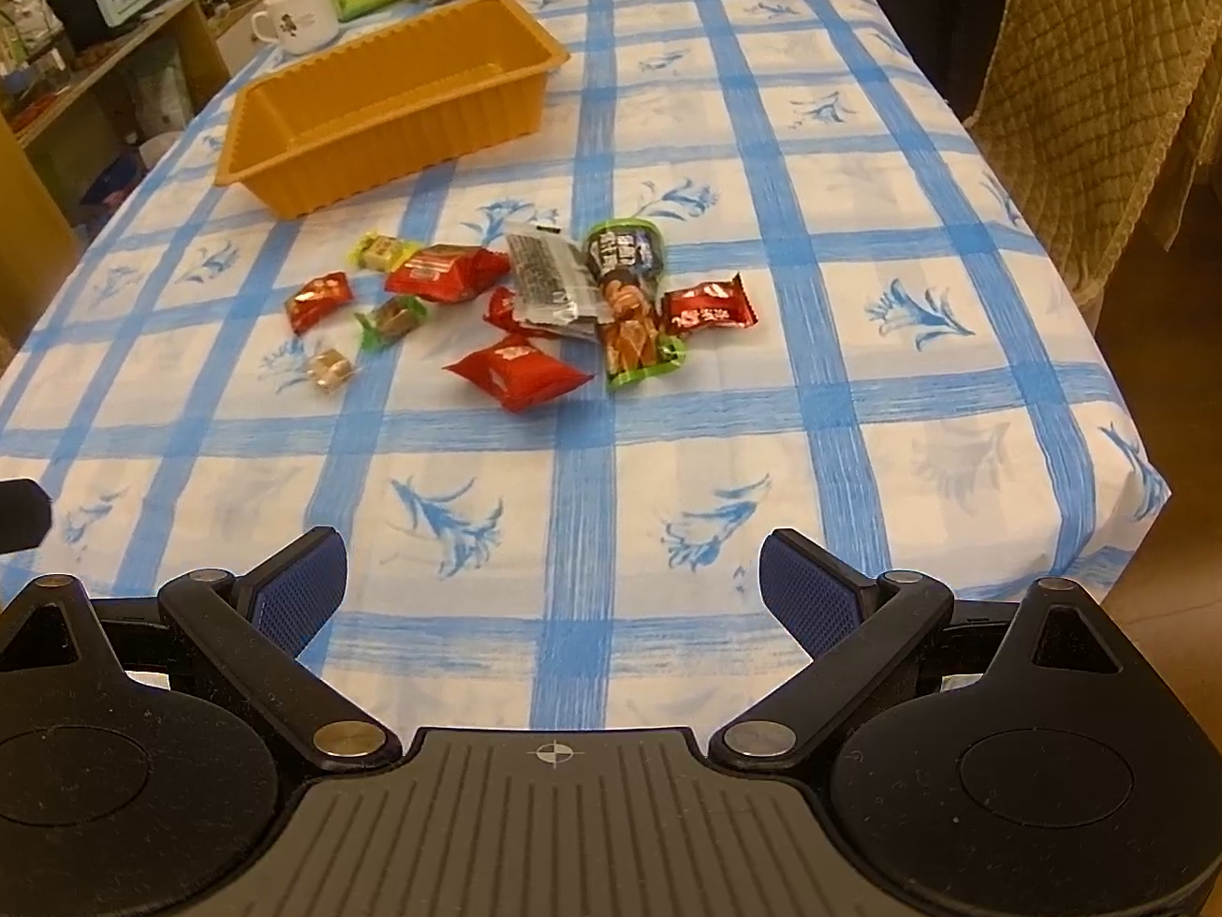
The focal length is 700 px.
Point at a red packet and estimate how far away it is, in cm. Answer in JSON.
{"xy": [510, 369], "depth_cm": 32.7}
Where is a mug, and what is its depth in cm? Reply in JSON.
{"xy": [298, 14], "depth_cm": 75.4}
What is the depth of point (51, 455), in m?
0.395
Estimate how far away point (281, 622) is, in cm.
9.4
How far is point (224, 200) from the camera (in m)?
0.570
